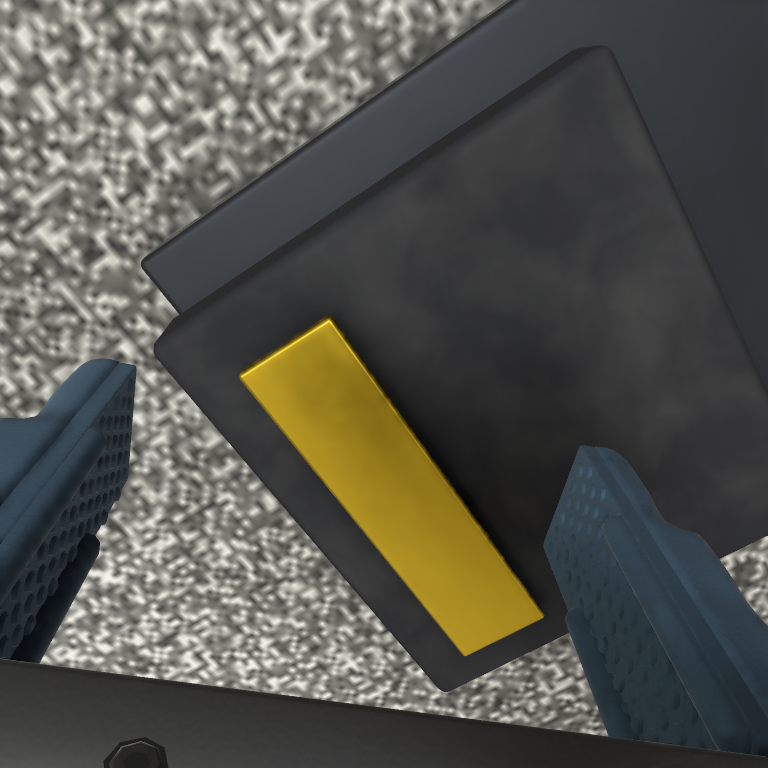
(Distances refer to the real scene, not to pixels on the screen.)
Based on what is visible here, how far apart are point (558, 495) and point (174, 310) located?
0.764ft

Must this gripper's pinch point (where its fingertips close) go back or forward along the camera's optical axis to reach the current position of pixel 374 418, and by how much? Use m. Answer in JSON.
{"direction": "forward", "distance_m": 0.162}

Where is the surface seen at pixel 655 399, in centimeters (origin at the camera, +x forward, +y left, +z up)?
(32.7, -12.8, -0.7)

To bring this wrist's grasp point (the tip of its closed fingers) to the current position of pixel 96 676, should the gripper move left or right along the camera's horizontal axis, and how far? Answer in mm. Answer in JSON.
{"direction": "left", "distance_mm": 19}

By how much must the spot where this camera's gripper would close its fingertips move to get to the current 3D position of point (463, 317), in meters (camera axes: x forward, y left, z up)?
(0.155, -0.042, 0.046)

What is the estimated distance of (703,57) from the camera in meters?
0.32

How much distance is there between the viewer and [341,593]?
481 mm

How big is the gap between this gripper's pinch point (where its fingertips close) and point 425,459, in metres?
0.17

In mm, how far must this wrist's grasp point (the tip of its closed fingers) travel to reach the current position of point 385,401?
159

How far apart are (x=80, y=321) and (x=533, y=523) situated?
27.4cm

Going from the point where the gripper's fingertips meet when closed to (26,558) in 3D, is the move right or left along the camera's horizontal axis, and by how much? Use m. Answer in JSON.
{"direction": "left", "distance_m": 0.039}

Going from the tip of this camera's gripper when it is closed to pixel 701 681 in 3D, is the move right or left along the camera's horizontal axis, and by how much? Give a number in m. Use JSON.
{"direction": "right", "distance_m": 0.049}

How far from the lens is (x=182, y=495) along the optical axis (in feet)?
1.46

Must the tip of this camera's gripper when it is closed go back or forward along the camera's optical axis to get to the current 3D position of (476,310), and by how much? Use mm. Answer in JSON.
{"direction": "forward", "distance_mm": 153}

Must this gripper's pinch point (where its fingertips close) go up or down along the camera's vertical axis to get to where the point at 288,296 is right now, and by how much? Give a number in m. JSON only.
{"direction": "up", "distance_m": 0.055}

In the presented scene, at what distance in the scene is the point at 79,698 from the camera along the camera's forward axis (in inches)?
2.30

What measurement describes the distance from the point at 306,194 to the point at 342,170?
0.02 m

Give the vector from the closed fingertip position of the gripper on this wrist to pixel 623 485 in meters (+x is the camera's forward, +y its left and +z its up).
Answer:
(-0.015, -0.054, -0.003)

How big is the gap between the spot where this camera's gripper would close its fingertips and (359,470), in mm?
175

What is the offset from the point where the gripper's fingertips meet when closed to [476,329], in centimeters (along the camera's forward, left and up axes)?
(15.7, -4.8, 4.1)
